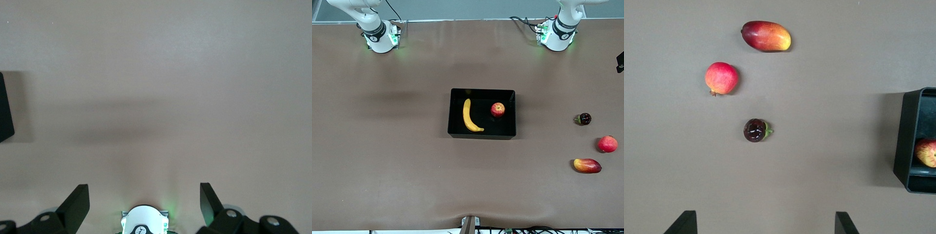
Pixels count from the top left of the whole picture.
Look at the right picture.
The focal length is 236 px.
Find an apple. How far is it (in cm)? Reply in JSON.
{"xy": [932, 152], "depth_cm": 56.2}
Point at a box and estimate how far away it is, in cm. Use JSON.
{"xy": [905, 139], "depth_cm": 57.4}
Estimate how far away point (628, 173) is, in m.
0.70
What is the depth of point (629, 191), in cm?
71.3
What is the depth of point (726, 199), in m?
0.69
